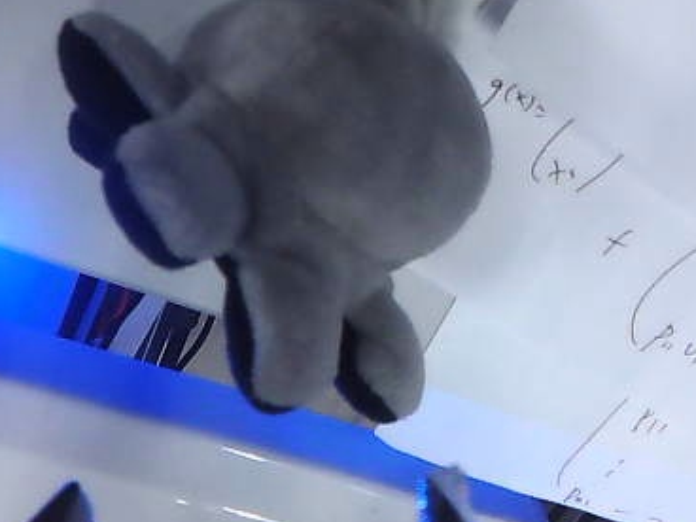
I want to point straight at the octopus near (313, 159). In my camera view, up or down?
Up.

Along the approach direction, how far is the octopus near (313, 159) past the fingertips?
Approximately 0.047 m.

